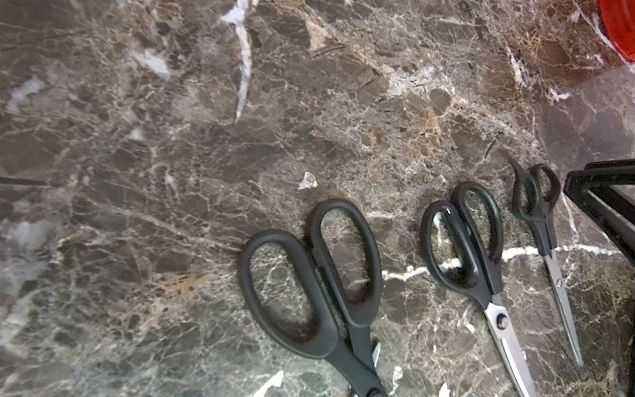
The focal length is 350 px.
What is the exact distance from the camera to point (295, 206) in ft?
0.60

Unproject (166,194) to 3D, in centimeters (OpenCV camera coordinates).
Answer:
(-6.4, -0.1, 16.7)

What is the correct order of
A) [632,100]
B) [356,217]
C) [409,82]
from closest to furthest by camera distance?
1. [356,217]
2. [409,82]
3. [632,100]

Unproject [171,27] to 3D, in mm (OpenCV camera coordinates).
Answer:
(-63, -71, 175)

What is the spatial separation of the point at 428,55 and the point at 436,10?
3.0cm

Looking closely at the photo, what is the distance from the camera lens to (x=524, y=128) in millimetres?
239

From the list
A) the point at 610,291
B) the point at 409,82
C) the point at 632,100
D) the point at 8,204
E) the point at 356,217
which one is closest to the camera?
the point at 8,204

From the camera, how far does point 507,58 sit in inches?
9.43

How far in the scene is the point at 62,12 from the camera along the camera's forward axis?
0.16 metres

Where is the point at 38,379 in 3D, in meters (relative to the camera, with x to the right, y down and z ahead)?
(-0.103, 0.064, 0.147)

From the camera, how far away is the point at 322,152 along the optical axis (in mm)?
191

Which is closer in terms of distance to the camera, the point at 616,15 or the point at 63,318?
the point at 63,318

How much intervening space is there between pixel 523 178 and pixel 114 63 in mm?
239

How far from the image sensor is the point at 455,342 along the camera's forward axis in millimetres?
205

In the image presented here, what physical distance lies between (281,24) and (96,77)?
0.09 m

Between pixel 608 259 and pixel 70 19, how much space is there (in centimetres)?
37.3

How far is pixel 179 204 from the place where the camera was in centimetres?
16.8

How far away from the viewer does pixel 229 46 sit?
0.18 metres

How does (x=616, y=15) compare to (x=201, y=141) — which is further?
(x=616, y=15)

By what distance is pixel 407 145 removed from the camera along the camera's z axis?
208 mm

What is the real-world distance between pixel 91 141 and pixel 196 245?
0.06 m

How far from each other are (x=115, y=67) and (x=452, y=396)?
9.33 inches

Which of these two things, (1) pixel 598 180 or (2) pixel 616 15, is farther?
(2) pixel 616 15
